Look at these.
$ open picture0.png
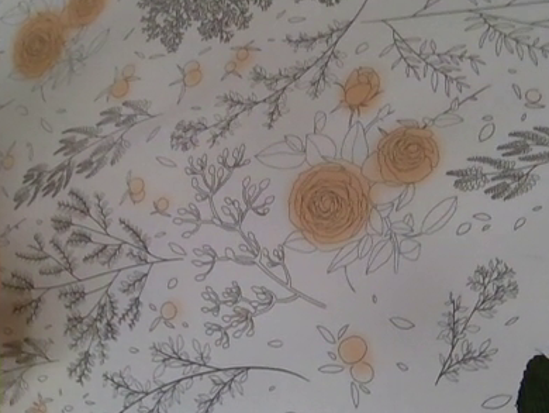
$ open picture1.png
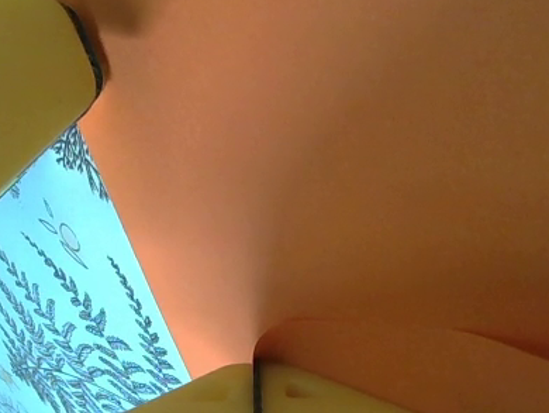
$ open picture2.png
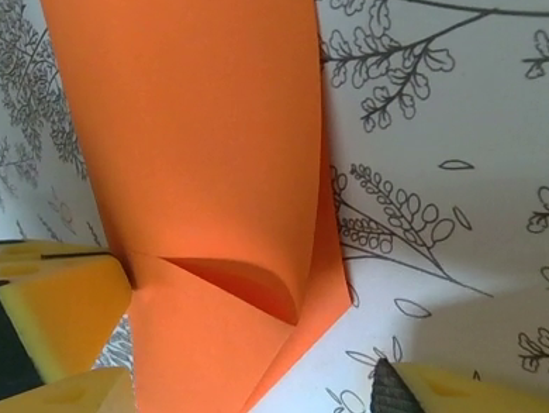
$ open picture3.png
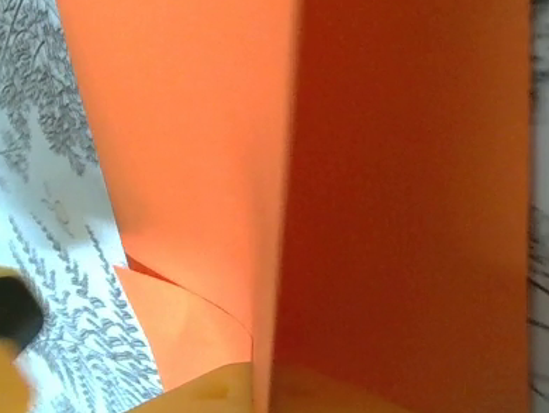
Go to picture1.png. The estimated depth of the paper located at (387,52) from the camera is 5 cm.
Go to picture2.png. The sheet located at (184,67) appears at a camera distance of 11 cm.
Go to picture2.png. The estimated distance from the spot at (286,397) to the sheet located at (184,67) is 8 cm.
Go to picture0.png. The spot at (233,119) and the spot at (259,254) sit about 7 cm from each other.
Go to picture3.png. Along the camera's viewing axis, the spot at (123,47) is 10 cm out.
